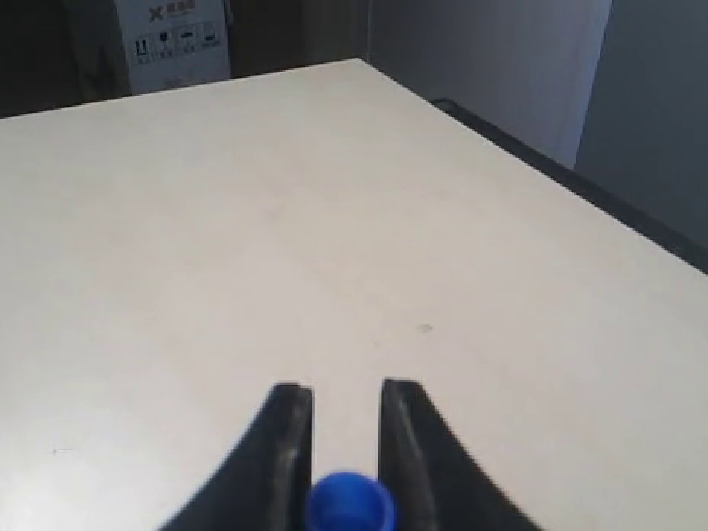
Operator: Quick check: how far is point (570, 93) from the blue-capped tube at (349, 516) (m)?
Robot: 0.967 m
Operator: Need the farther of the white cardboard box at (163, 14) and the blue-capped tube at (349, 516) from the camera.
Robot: the white cardboard box
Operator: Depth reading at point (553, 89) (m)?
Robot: 1.014 m
